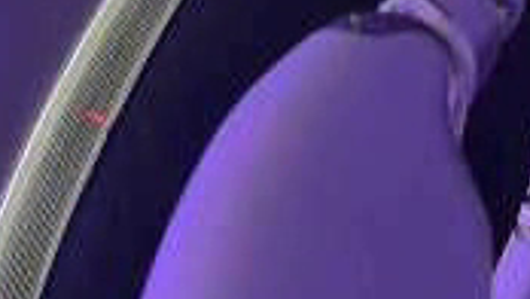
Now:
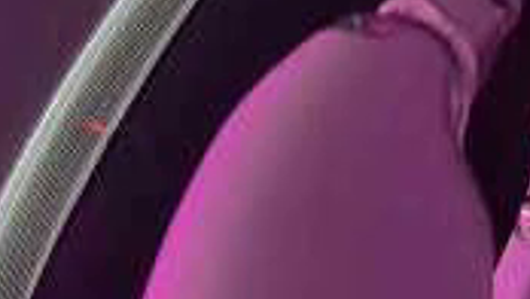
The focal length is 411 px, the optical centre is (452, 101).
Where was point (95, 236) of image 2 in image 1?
[99, 227]
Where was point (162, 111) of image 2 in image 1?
[161, 95]
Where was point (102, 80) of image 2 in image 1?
[99, 71]
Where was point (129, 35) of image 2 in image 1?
[125, 22]
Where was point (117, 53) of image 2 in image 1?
[113, 42]
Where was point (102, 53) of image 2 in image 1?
[98, 43]
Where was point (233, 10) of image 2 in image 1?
out of view
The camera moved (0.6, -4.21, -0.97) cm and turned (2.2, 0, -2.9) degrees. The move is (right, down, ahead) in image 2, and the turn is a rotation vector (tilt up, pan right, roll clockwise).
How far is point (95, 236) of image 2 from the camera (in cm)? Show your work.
In image 1: (99, 227)
Lens distortion: too large to triangulate
Estimated depth ≈ 92.6 cm
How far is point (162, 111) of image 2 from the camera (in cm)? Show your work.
In image 1: (161, 95)
Lens distortion: too large to triangulate
Estimated depth ≈ 106.9 cm
